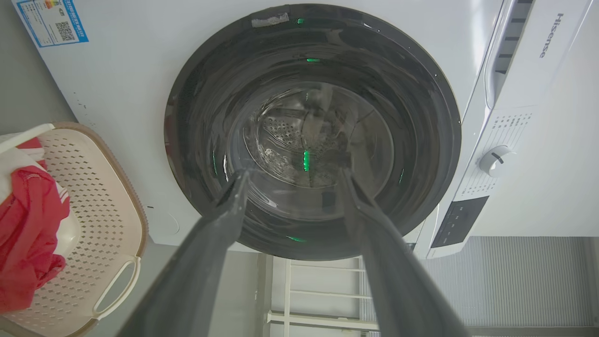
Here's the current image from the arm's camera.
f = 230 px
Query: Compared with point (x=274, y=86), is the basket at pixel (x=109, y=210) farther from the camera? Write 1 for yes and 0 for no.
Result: 1
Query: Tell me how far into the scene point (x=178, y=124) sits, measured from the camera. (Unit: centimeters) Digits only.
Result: 38.5
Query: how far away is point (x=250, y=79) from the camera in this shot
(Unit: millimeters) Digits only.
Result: 343
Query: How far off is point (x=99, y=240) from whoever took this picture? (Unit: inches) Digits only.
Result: 18.3
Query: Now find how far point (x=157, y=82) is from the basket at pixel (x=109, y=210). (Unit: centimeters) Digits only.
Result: 28.8
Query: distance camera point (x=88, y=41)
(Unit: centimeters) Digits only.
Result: 35.4
